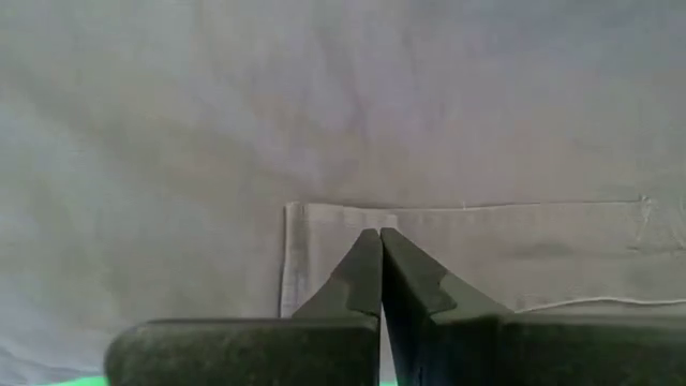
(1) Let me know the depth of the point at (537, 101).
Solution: 18.2 cm.
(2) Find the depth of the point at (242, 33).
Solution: 16.4 cm.
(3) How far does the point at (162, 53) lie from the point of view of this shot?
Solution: 15.9 cm.
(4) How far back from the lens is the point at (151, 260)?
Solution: 15.9 cm.
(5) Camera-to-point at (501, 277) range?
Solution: 18.0 cm.
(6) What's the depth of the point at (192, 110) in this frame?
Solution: 16.1 cm.
